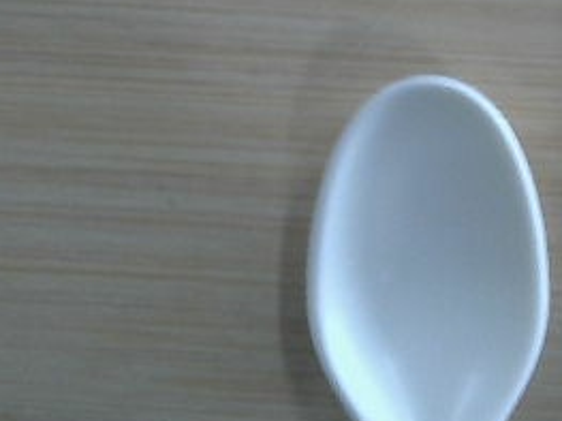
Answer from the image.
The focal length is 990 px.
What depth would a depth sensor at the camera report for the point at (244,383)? 15.2 cm.
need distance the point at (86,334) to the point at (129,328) 0.7 cm.
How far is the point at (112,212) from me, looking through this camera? 15.0 cm.
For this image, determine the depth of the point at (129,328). 15.3 cm.
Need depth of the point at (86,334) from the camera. 15.4 cm.
